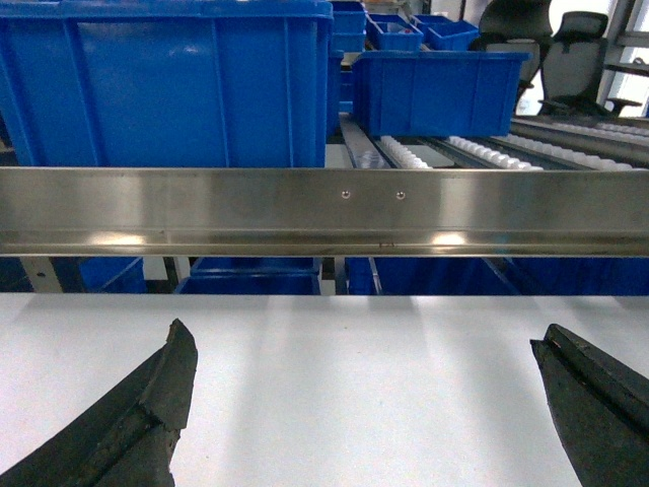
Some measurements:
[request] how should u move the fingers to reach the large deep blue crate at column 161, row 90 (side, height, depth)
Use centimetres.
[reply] Head 17.3 cm left, 0.4 cm up and 34.8 cm forward.
